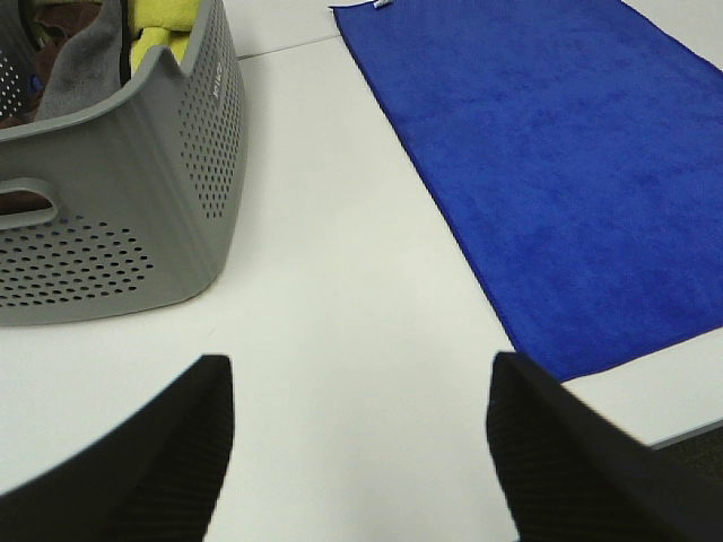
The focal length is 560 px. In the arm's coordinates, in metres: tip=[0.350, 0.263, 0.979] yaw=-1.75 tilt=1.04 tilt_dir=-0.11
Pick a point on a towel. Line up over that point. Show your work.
Towel: pixel (555, 169)
Where the gripper would land: below the picture
Offset right in the picture ≈ 0.156 m
Offset up in the picture ≈ 0.325 m
Picture right, in the arm's axes = (cos(yaw), sin(yaw)) = (cos(-1.75), sin(-1.75)) = (-0.178, -0.984)
Picture up, in the arm's axes = (-sin(yaw), cos(yaw)) = (0.984, -0.178)
Move = offset right · picture right + offset up · picture up = 0.156 · (-0.178, -0.984) + 0.325 · (0.984, -0.178) = (0.292, -0.211) m
New position = tip + move = (0.350, 0.263) + (0.292, -0.211) = (0.642, 0.052) m
Distance to move = √(0.292² + (-0.211)²) = 0.360 m
Already lined up (within 0.02 m)? 0.360 ≥ 0.02, so no
